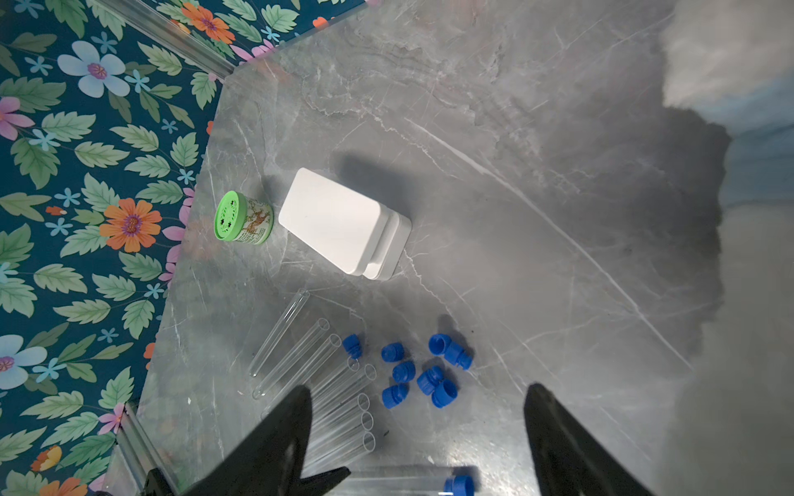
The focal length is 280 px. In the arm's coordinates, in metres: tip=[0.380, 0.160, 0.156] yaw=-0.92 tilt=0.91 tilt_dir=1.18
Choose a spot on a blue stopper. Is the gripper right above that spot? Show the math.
Blue stopper: pixel (403, 373)
Where the gripper would land: (513, 364)
Offset right in the picture ≈ -0.089 m
Offset up in the picture ≈ -0.011 m
Picture right, in the arm's axes = (cos(yaw), sin(yaw)) = (cos(-0.92), sin(-0.92)) = (0.606, -0.796)
Picture up, in the arm's axes = (-sin(yaw), cos(yaw)) = (0.796, 0.606)
Move = offset right × picture right + offset up × picture up = -0.089 × (0.606, -0.796) + (-0.011) × (0.796, 0.606) = (-0.063, 0.064) m
Goal = tip + move = (0.380, 0.160) + (-0.063, 0.064) = (0.317, 0.224) m
Length of the move = √((-0.063)² + 0.064²) = 0.090 m
Lined up (within 0.02 m)? 0.090 ≥ 0.02, so no
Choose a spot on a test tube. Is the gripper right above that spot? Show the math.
Test tube: pixel (299, 300)
Where the gripper would land: (513, 364)
Offset right in the picture ≈ -0.258 m
Offset up in the picture ≈ 0.054 m
Picture right, in the arm's axes = (cos(yaw), sin(yaw)) = (cos(-0.92), sin(-0.92)) = (0.606, -0.796)
Picture up, in the arm's axes = (-sin(yaw), cos(yaw)) = (0.796, 0.606)
Move = offset right × picture right + offset up × picture up = -0.258 × (0.606, -0.796) + 0.054 × (0.796, 0.606) = (-0.113, 0.238) m
Goal = tip + move = (0.380, 0.160) + (-0.113, 0.238) = (0.267, 0.398) m
Length of the move = √((-0.113)² + 0.238²) = 0.263 m
Lined up (within 0.02 m)? 0.263 ≥ 0.02, so no
